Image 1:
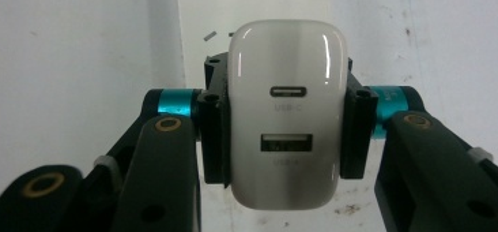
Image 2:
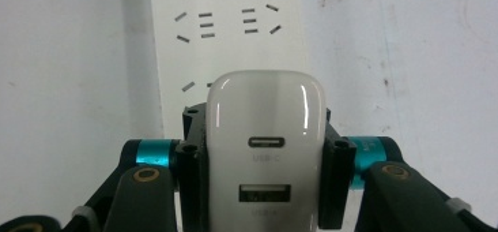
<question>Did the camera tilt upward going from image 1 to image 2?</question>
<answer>Yes</answer>
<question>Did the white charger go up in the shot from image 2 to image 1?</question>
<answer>Yes</answer>
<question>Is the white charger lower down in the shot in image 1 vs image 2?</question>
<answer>No</answer>
